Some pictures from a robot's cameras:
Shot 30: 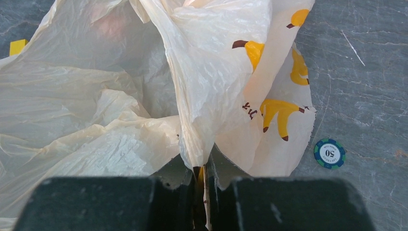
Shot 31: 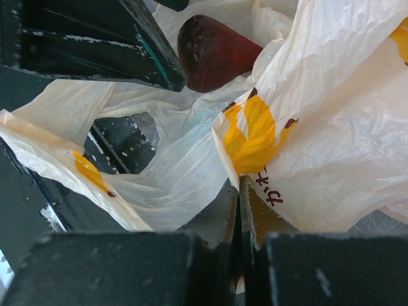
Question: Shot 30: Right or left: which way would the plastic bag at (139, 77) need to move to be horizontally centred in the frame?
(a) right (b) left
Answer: a

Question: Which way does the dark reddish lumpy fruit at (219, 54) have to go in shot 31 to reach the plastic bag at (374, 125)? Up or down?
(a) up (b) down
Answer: b

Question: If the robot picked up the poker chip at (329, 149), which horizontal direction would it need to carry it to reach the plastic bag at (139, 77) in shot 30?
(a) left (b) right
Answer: a

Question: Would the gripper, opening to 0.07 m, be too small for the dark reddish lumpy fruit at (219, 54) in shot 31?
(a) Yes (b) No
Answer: b

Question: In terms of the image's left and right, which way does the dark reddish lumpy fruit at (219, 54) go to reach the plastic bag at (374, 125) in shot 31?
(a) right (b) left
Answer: a

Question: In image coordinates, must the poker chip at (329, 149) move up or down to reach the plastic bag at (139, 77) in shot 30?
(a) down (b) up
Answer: b

